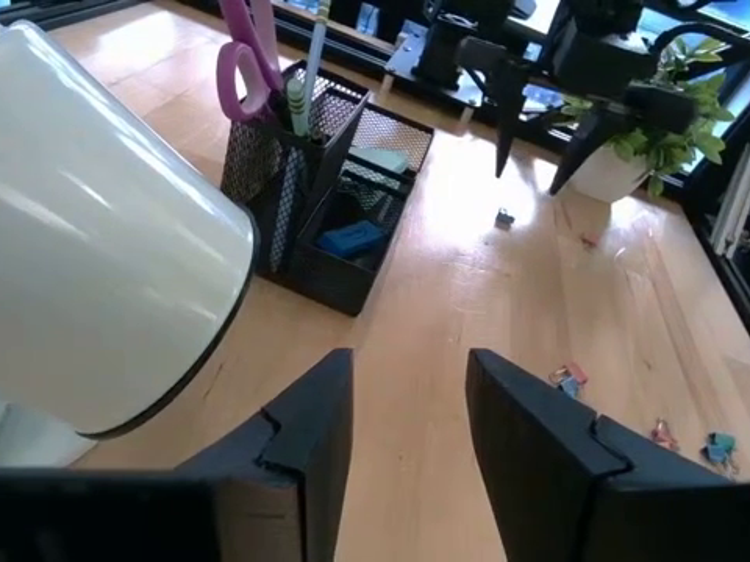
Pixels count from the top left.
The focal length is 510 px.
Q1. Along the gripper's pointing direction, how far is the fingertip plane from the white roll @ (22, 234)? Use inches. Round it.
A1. Around 1 inch forward.

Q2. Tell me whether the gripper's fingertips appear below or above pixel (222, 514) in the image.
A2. The gripper's fingertips appear above pixel (222, 514) in the image.

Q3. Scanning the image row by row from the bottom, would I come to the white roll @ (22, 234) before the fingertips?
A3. No.

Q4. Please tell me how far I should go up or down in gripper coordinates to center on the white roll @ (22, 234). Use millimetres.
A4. Move 23 millimetres up.

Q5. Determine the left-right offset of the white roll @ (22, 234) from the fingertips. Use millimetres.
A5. That's 96 millimetres left.

